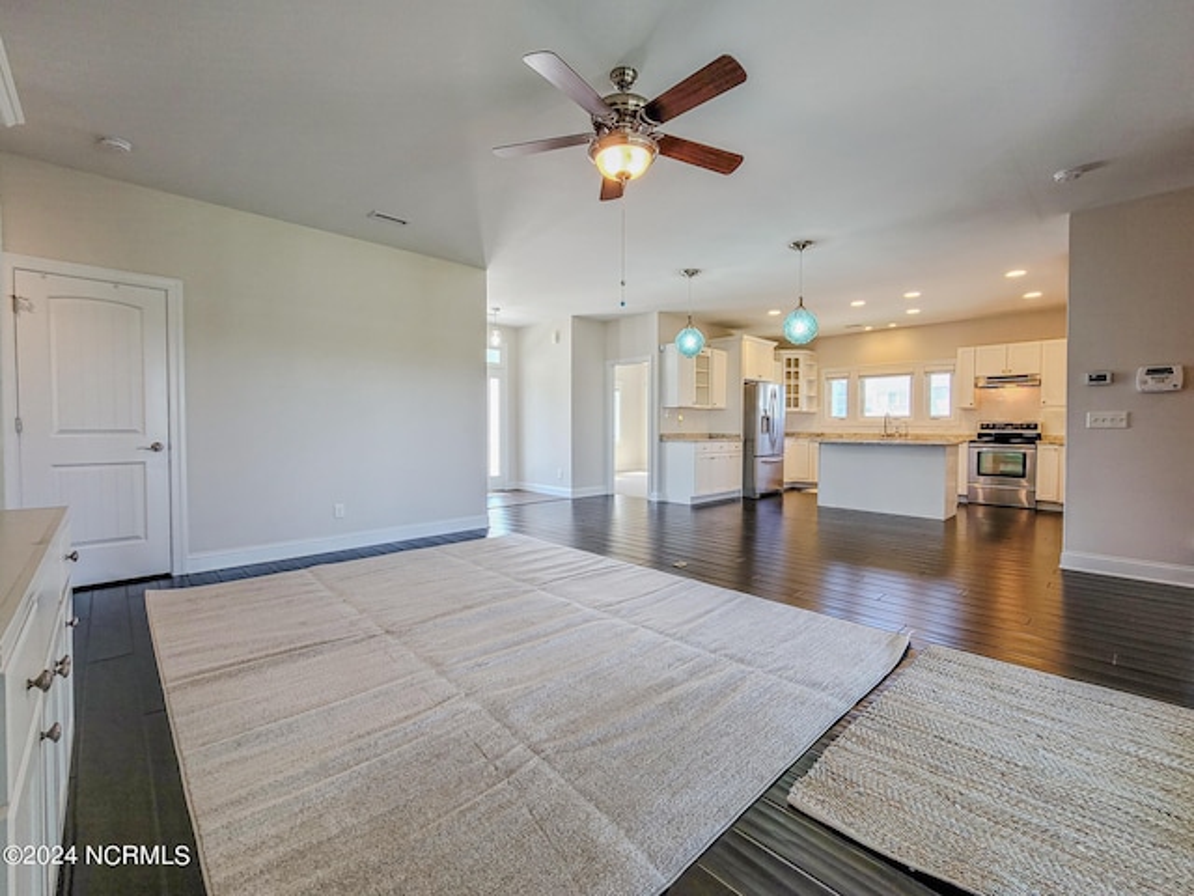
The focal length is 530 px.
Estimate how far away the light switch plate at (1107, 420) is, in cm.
403.7
